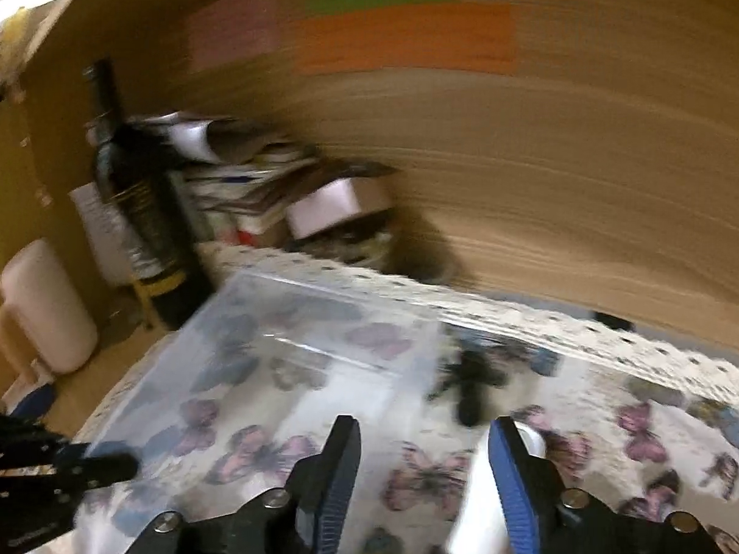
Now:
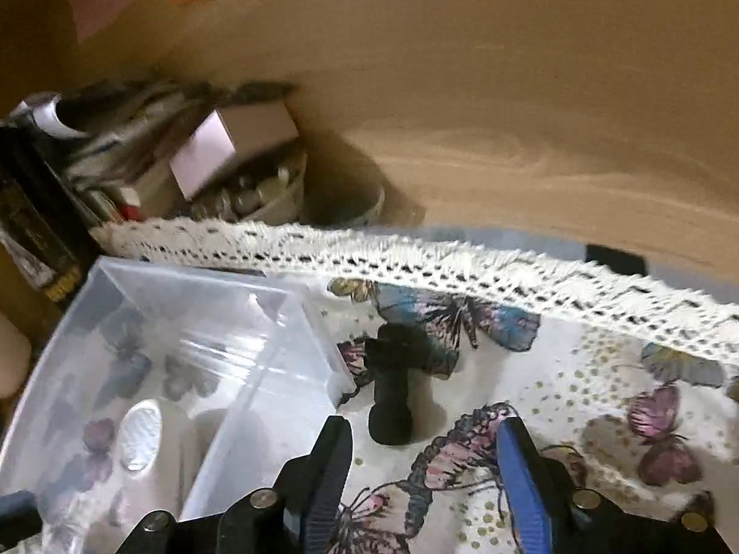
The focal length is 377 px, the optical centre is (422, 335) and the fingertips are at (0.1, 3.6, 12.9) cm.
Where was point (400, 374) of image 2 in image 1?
[470, 384]
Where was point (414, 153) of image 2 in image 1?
[476, 236]
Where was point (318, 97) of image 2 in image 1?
[411, 182]
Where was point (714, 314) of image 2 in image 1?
[678, 359]
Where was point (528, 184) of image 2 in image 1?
[556, 267]
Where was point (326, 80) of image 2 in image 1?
[418, 170]
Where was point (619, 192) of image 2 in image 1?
[619, 275]
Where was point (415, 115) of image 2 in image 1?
[483, 210]
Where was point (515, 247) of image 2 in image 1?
[547, 309]
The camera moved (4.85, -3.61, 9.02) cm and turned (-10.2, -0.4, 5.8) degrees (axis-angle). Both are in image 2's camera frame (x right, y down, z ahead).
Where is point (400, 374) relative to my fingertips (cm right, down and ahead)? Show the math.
In image 1: (470, 384)
Lens distortion: small
Without the rotation = (470, 384) rotated by (10.2, 0.4, -5.8) degrees = (474, 312)
Parallax in x = 474 - 400 = 74 px
Pixels from centre = 474 - 422 = 52 px
Depth = (focal length × move right - pixels from centre × move ahead) / parallax = (377 × 4.85 - 52 × 9.02) / 74 = (1828.45 - 469.04) / 74 = 1359.41 / 74 = 18.4 cm
Right of the camera = (x - centre x) × depth / focal length = (400 - 422) × 18.4 / 377 = -1.1 cm
Down from the camera = (y - centre y) × depth / focal length = (374 - 335) × 18.4 / 377 = 1.9 cm
Offset = (right, down, depth) - fingertips = (-1.1, 1.9, 18.4) - (0.1, 3.6, 12.9) = (-1.2, -1.7, 5.5) cm
Between the fingers? no
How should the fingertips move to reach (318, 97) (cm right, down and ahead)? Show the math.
In image 1: (411, 182)
Lens distortion: too large to triangulate
Depth ≈ 22.3 cm
Right of the camera ≈ -7.4 cm
Down from the camera ≈ -17.0 cm
Offset = (right, down, depth) - fingertips = (-7.4, -17.0, 22.3) - (0.1, 3.6, 12.9) = (-7.5, -20.6, 9.4) cm
Between the fingers? no
